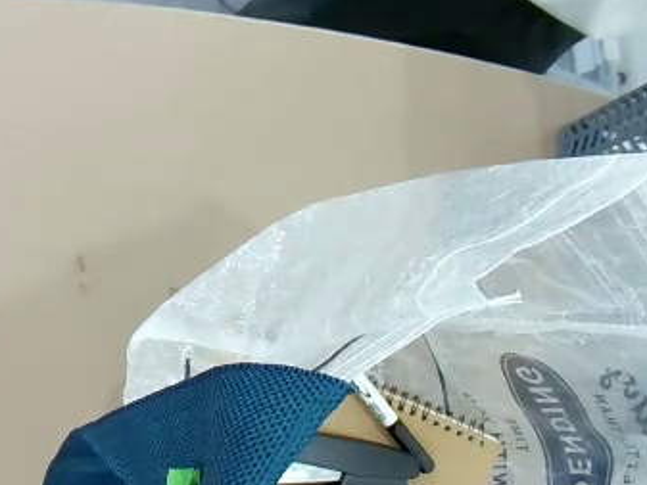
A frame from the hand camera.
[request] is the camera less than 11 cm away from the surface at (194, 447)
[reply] No.
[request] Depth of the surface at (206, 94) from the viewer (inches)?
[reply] I'd say 16.8 in.
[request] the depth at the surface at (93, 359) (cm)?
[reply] About 38.0 cm.
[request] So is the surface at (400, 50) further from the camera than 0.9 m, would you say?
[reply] No.
